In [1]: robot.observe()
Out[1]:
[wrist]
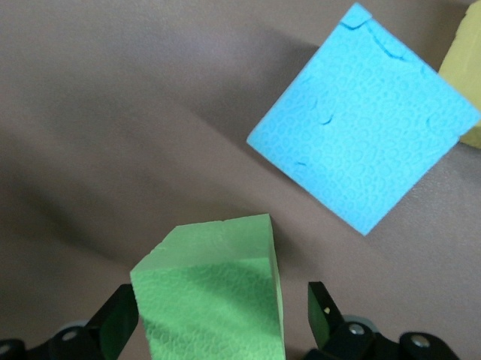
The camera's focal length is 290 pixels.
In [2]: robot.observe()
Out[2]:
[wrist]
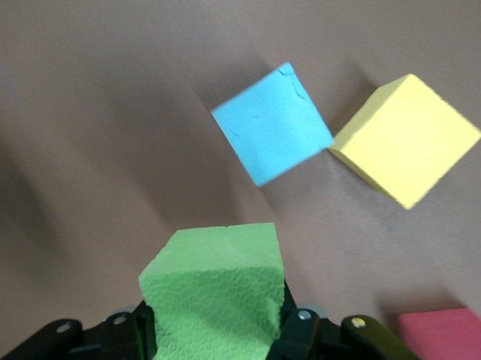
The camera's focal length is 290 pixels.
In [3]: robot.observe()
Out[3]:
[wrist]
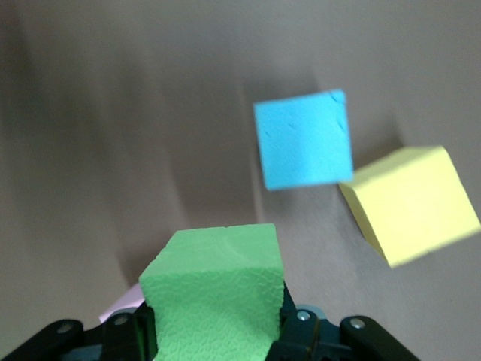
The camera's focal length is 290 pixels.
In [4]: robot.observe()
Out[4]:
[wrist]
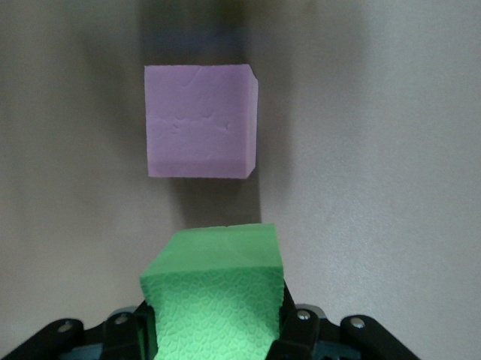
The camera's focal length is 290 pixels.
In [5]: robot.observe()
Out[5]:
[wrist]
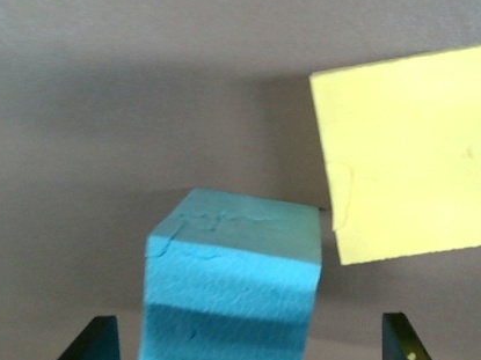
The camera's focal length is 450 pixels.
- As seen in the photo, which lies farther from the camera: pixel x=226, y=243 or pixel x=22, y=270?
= pixel x=22, y=270
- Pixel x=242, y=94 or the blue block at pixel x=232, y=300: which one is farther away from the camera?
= pixel x=242, y=94
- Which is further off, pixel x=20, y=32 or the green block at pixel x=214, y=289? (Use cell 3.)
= pixel x=20, y=32
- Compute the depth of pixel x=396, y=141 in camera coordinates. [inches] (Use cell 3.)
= 9.6
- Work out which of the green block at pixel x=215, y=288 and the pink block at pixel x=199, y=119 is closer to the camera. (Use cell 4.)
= green block
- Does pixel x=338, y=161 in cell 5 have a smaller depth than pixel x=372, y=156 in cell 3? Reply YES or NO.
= YES
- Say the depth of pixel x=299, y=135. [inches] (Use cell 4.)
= 8.4
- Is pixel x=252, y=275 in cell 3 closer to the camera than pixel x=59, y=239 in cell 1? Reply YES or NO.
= YES
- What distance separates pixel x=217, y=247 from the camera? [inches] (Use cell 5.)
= 6.0
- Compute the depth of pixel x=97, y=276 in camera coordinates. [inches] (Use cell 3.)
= 11.4
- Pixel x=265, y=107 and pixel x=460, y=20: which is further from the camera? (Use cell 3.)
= pixel x=460, y=20
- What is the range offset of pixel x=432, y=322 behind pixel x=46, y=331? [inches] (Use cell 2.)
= 5.5
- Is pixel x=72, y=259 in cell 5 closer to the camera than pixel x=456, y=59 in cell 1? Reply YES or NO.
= NO
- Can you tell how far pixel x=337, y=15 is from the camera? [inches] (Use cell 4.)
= 7.7
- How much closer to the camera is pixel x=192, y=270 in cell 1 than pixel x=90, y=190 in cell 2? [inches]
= 6.3
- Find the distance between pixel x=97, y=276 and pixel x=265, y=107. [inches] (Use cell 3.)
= 9.3
